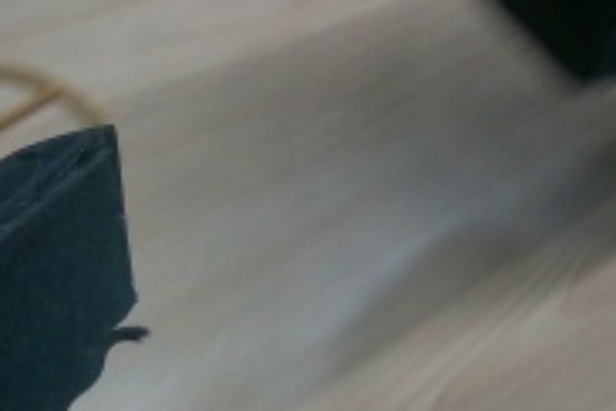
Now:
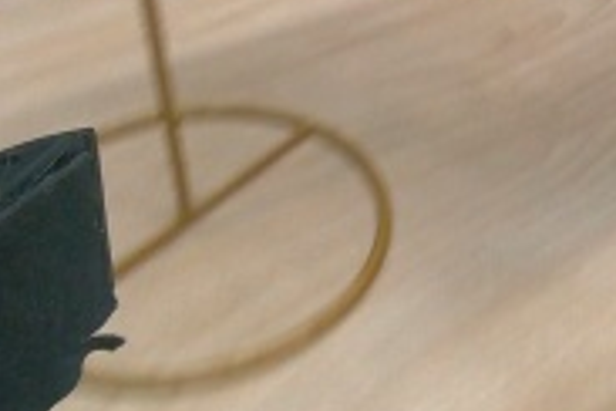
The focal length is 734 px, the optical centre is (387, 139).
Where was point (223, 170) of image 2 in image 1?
out of view
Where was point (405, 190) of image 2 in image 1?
[140, 163]
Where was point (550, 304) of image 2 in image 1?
[254, 295]
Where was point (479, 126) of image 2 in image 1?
[247, 92]
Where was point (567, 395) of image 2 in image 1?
[236, 400]
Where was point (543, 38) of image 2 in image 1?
out of view
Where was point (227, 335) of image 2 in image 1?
out of view
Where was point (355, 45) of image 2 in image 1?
out of view
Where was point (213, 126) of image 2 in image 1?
out of view
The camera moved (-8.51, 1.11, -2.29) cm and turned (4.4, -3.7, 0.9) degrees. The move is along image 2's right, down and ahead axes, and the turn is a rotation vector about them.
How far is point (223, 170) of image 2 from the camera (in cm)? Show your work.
Match in image 1: out of view, so can't triangulate
Depth ≈ 32.3 cm
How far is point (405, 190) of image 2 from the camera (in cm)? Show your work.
Match in image 1: (140, 163)
Lens distortion: small
Without the rotation = (140, 163) rotated by (-4.4, 3.7, -0.9) degrees = (191, 222)
Shift in x = 191 - 405 = -214 px
Pixels from centre = 191 - 387 = -196 px
Depth = (focal length * move right - pixels from centre * move ahead) / shift = (734 * (-8.51) - (-196) * (-2.29)) / (-214) = (-6246.34 - 448.84) / (-214) = -6695.18 / (-214) = 31.3 cm
